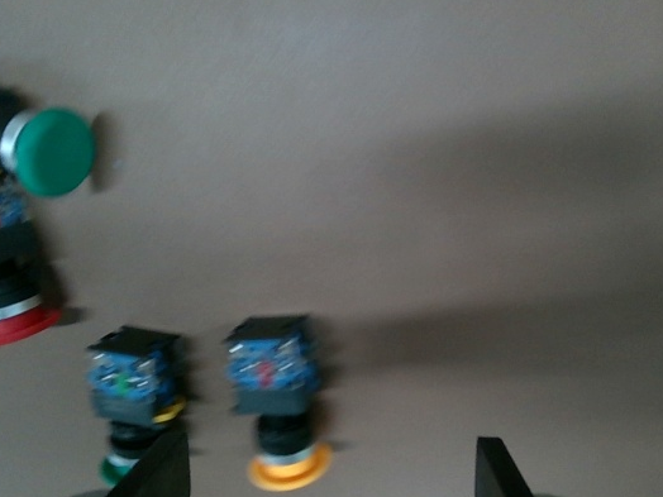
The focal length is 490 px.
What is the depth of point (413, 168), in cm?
20.4
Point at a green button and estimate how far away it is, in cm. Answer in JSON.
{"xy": [55, 153], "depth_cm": 19.8}
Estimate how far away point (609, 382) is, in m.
0.224
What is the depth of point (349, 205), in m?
0.213
